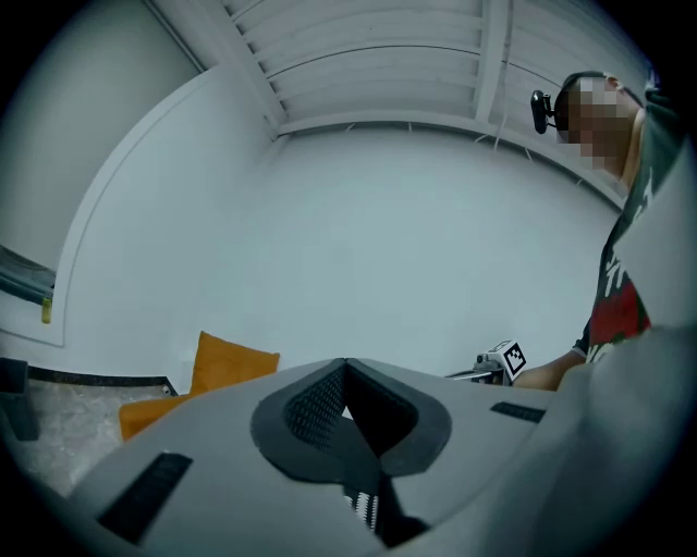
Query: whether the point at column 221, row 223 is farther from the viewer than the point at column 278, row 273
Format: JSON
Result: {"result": true}
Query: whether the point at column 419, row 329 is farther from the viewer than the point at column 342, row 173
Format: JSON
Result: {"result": false}
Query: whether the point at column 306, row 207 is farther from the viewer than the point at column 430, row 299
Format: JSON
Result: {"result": true}
